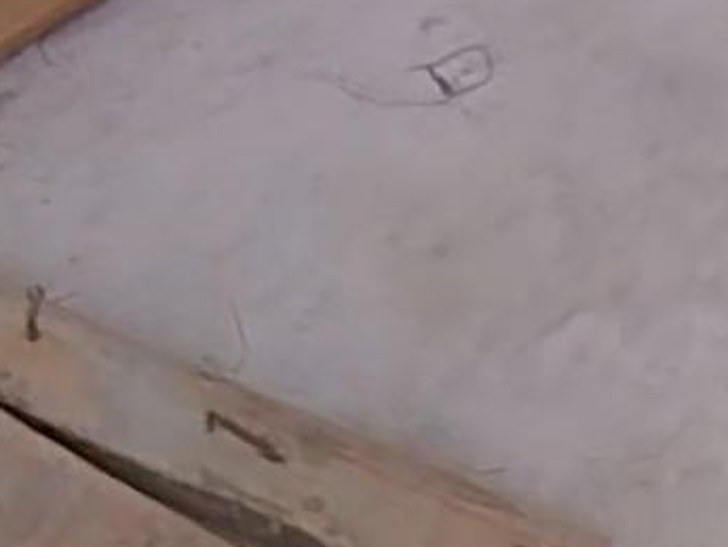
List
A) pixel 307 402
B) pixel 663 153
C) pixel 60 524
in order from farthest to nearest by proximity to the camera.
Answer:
pixel 663 153
pixel 307 402
pixel 60 524

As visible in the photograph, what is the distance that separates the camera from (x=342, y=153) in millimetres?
730

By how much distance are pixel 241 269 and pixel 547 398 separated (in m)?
0.154

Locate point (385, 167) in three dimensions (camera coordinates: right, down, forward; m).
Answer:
(0.010, -0.052, 0.725)

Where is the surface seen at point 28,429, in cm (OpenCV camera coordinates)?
(-13.6, 6.3, 59.4)

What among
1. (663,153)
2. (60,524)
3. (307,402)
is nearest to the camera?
(60,524)

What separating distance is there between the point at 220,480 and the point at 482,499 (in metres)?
0.106

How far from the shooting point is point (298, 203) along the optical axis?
0.710 meters

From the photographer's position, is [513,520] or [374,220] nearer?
[513,520]

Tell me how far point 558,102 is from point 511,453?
0.204 metres

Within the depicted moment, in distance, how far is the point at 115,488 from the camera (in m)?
0.580

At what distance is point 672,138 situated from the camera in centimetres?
74.1

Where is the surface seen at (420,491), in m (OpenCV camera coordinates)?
(0.023, 0.088, 0.596)

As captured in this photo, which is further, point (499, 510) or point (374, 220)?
point (374, 220)

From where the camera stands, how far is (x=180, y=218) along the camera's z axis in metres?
0.703

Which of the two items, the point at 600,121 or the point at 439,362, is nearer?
the point at 439,362

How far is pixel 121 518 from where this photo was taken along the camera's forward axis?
57.2 cm

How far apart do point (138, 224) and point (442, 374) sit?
165 mm

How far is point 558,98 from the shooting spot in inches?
29.64

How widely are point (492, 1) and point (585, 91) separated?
0.255 feet

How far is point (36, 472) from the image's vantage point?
0.582 m

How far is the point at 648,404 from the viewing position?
65.6 centimetres

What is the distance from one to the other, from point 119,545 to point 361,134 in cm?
26.1
